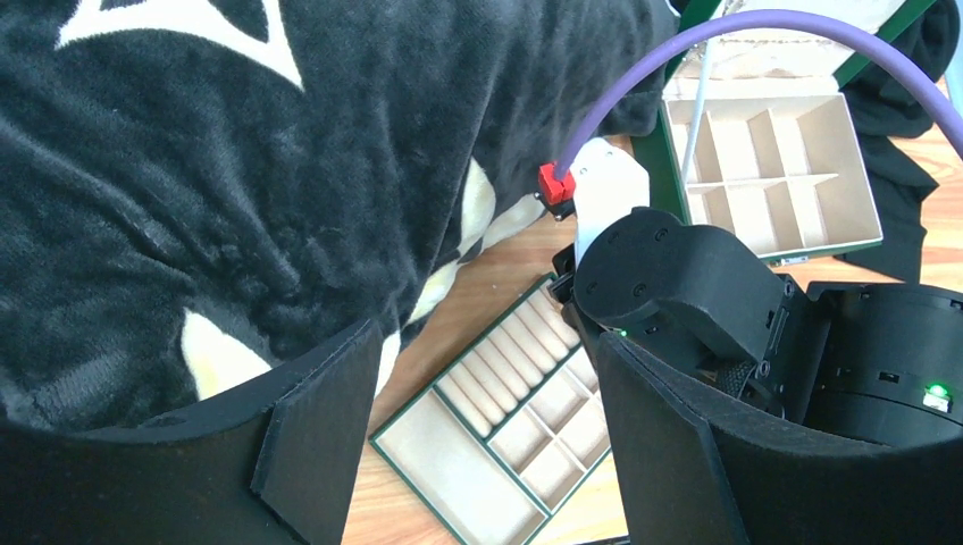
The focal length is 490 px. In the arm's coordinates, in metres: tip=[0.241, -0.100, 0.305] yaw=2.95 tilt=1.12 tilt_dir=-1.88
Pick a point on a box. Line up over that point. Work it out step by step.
Box: pixel (493, 443)
Where the gripper would land: (413, 371)
Offset right in the picture ≈ 0.071 m
Offset up in the picture ≈ -0.060 m
Picture right, in the arm's axes = (cos(yaw), sin(yaw)) = (cos(2.95), sin(2.95)) = (-0.982, 0.190)
Picture up, in the arm's axes = (-sin(yaw), cos(yaw)) = (-0.190, -0.982)
Move = offset right × picture right + offset up × picture up = 0.071 × (-0.982, 0.190) + (-0.060) × (-0.190, -0.982) = (-0.058, 0.072) m
New position = tip + move = (0.241, -0.100) + (-0.058, 0.072) = (0.183, -0.028) m
Distance to move = √((-0.058)² + 0.072²) = 0.092 m
Lined up before the move (within 0.02 m)? 0.092 ≥ 0.02, so no
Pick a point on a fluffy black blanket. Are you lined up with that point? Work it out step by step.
Fluffy black blanket: pixel (275, 153)
Where the gripper would land: (413, 371)
Offset right in the picture ≈ -0.088 m
Offset up in the picture ≈ 0.096 m
Picture right, in the arm's axes = (cos(yaw), sin(yaw)) = (cos(2.95), sin(2.95)) = (-0.982, 0.190)
Picture up, in the arm's axes = (-sin(yaw), cos(yaw)) = (-0.190, -0.982)
Move = offset right × picture right + offset up × picture up = -0.088 × (-0.982, 0.190) + 0.096 × (-0.190, -0.982) = (0.068, -0.111) m
New position = tip + move = (0.241, -0.100) + (0.068, -0.111) = (0.309, -0.211) m
Distance to move = √(0.068² + (-0.111)²) = 0.130 m
Lined up (within 0.02 m)? 0.130 ≥ 0.02, so no
